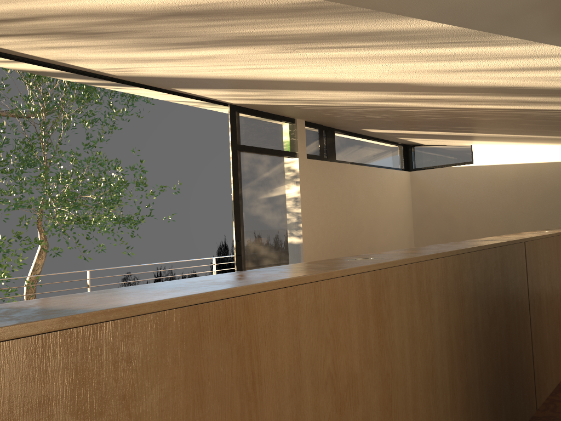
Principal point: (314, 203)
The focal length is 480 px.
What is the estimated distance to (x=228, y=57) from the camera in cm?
318

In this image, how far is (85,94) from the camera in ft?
24.9

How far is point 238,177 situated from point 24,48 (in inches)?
94.2

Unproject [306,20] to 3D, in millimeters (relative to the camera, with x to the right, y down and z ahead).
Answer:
(-37, -882, 2339)

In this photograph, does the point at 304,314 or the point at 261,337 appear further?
the point at 304,314

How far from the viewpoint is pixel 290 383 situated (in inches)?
46.0

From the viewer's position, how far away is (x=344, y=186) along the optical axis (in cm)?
681

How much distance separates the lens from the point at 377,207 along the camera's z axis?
7.48 metres

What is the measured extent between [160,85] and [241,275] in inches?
140

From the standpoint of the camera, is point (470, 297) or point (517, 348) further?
point (517, 348)

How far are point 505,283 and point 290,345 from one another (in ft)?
5.41

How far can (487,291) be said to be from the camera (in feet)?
7.42

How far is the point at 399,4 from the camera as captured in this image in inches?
81.9

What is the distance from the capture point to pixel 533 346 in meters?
2.77

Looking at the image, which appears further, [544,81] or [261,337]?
[544,81]

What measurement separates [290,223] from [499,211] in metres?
3.50

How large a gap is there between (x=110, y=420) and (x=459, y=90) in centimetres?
342

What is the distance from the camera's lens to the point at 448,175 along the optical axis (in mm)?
7952

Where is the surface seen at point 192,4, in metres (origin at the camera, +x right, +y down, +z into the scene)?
(-0.56, -0.92, 2.24)

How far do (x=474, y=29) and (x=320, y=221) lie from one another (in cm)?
423

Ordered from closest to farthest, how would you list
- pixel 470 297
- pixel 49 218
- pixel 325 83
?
pixel 470 297 < pixel 325 83 < pixel 49 218

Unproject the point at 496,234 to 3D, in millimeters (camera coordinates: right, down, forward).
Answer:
(2809, 488, 7466)

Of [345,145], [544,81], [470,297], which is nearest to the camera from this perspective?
[470,297]
